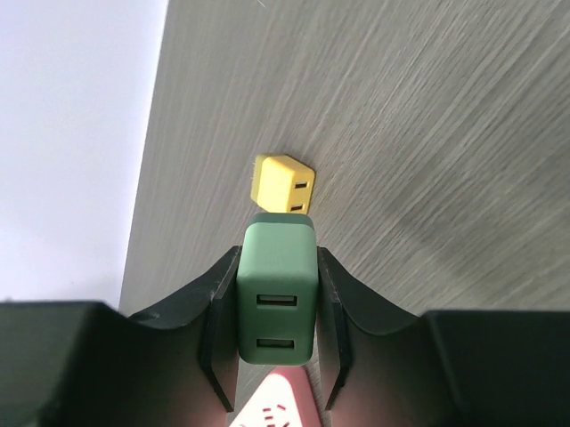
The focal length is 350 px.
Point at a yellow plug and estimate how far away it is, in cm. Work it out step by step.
Pixel: (281, 189)
Edges: (253, 180), (312, 188)
Size in the image = √((312 − 253)² + (188 − 180)²) = 60 px
True size ≈ 4.7 cm
Distance = focal length × true size ÷ size in the image = 350 × 4.7 ÷ 60 = 27.4 cm
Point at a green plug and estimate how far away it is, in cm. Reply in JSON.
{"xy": [278, 271], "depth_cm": 10.8}
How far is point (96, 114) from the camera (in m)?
0.504
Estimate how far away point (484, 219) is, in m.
0.170
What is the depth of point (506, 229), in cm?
16.2
